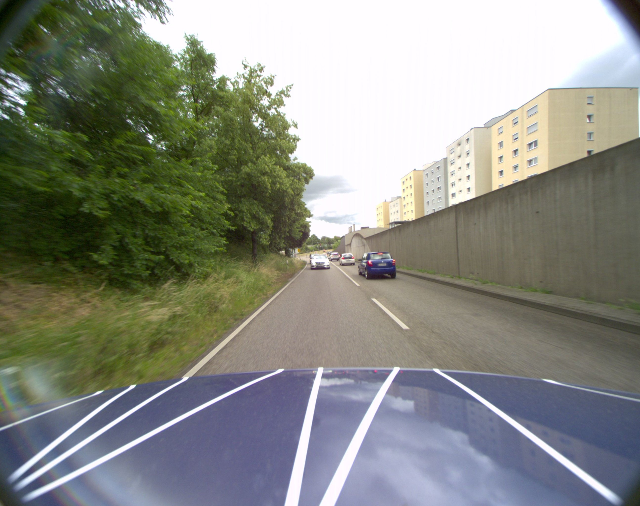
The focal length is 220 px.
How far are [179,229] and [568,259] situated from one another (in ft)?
35.7

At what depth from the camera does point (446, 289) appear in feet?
30.3

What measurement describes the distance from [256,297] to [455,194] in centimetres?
5961

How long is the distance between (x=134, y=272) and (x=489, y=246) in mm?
11198

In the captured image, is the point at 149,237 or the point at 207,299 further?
the point at 149,237

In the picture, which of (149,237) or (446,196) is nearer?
(149,237)

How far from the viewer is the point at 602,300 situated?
491 centimetres

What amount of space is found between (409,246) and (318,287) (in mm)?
8162

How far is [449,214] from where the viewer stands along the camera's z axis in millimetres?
10595

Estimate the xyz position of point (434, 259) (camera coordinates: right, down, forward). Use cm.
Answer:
(618, 19, 1229)

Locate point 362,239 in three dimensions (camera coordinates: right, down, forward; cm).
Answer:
(625, -249, 3450)

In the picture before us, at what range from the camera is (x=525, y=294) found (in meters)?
6.70

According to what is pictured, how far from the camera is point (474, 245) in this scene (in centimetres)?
896

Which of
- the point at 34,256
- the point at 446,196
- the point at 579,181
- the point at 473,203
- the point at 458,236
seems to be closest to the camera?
the point at 34,256

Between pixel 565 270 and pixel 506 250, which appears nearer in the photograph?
pixel 565 270

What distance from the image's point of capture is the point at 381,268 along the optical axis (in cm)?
1101

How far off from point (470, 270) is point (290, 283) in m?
8.72

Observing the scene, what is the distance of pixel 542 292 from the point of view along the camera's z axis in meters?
6.25

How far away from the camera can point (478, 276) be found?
8.81 m

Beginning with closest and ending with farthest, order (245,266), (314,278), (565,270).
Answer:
(565,270) < (245,266) < (314,278)

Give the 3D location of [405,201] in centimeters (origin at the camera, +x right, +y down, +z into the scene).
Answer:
(2851, -1807, 7587)

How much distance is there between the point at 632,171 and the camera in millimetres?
4294

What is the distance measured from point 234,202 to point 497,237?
1166 cm
